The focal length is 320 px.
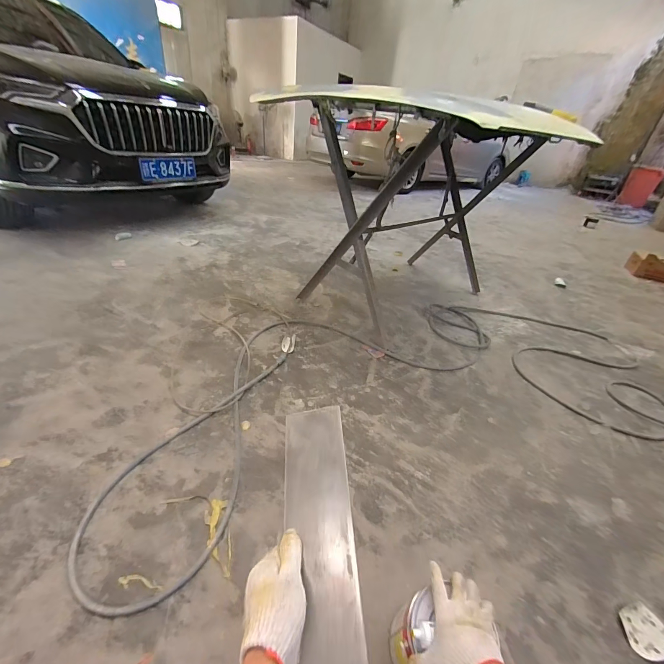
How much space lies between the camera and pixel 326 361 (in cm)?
142.8

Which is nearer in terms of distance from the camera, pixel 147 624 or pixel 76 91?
pixel 147 624

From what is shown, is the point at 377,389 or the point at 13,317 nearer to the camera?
the point at 377,389

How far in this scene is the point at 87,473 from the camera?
0.912 metres

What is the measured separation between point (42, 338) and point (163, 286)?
0.607 metres

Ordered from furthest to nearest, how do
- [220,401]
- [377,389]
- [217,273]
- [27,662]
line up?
[217,273] > [377,389] > [220,401] > [27,662]

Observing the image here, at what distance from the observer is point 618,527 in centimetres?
95.5

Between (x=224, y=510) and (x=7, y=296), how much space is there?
1644 millimetres

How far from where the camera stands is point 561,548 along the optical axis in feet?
2.855

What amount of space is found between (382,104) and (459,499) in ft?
4.432

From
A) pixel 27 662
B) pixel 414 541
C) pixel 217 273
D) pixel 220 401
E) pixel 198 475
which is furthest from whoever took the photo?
pixel 217 273

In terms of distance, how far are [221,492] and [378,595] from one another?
18.82 inches

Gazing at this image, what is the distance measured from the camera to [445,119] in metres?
0.997

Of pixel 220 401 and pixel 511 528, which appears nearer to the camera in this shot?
pixel 511 528

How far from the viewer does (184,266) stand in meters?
2.082

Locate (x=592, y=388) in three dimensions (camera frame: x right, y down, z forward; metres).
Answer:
(1.196, 0.260, 1.480)

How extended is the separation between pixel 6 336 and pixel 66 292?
40.3 centimetres

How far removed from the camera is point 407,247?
2.814m

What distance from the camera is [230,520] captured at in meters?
0.847

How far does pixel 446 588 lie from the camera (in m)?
0.588

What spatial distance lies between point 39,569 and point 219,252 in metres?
1.989

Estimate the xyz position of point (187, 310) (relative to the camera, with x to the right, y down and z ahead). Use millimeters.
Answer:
(-731, -109, 1630)

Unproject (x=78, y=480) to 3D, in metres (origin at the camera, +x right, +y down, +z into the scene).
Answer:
(-0.702, 0.413, 0.894)
